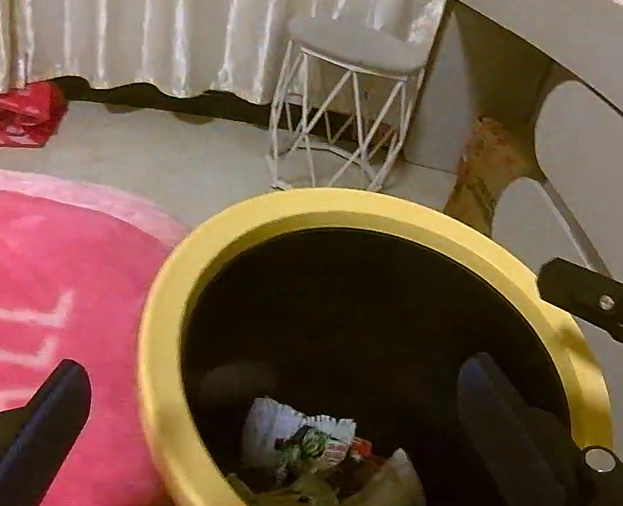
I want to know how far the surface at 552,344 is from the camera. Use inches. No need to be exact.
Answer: 11 inches
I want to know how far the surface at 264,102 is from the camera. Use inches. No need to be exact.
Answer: 52 inches
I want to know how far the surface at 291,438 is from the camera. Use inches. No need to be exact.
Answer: 15 inches
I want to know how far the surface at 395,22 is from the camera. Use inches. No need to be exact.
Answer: 46 inches
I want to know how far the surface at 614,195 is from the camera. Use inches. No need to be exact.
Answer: 20 inches
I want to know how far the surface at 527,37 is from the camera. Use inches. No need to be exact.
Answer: 29 inches
